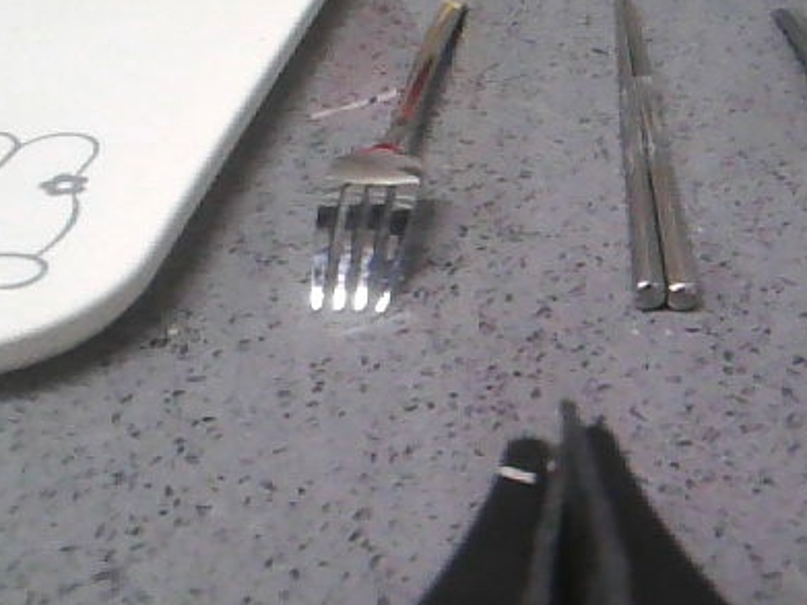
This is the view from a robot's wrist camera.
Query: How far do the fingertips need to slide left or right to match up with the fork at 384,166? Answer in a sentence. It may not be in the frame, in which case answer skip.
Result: Compared with the fingertips, the fork at 384,166 sits off to the side by 1.7 inches to the left.
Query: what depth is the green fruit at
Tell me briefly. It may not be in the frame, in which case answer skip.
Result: skip
